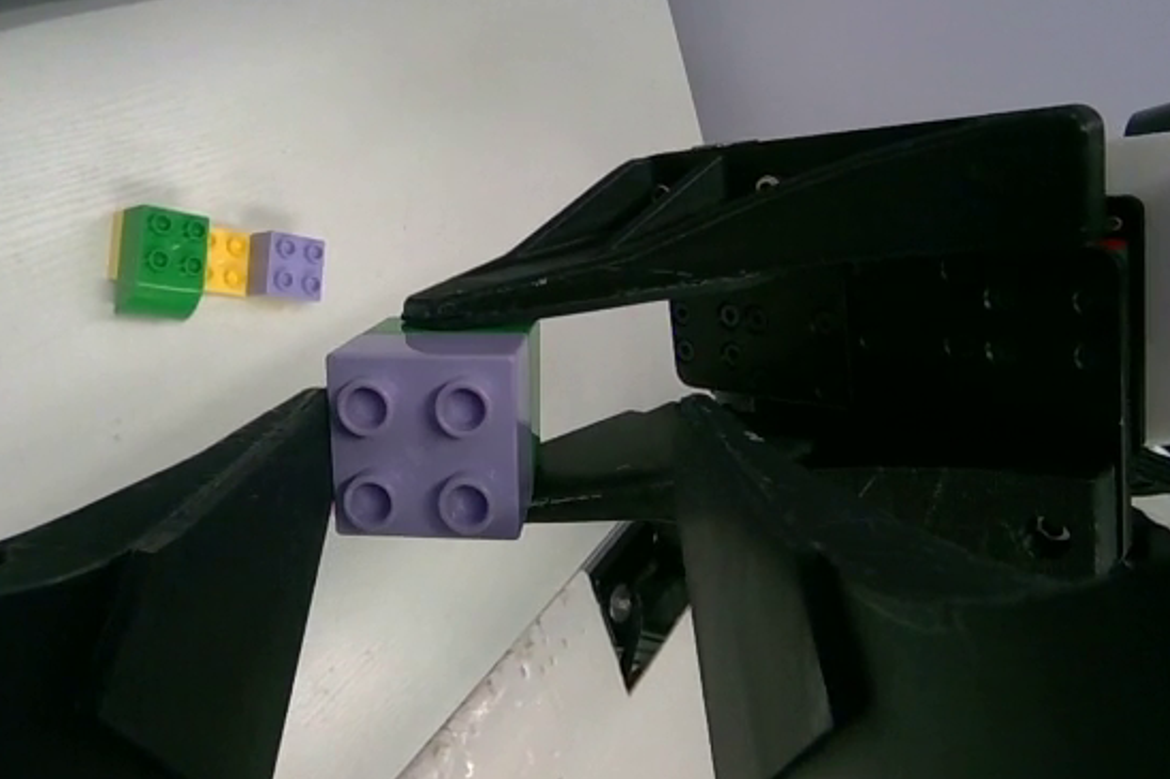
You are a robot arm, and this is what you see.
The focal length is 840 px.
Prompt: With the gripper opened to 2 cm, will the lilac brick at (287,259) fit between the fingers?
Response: no

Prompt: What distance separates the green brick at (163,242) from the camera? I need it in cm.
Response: In camera coordinates, the green brick at (163,242) has a depth of 36.2 cm.

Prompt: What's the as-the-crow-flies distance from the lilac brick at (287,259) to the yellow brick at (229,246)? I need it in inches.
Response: Between the lilac brick at (287,259) and the yellow brick at (229,246), the distance is 1.1 in.

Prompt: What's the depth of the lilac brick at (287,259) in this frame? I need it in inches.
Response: Seen from the camera, the lilac brick at (287,259) lies at a depth of 16.2 in.

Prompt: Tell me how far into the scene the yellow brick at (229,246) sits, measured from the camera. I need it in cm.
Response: The range from the camera to the yellow brick at (229,246) is 40.5 cm.

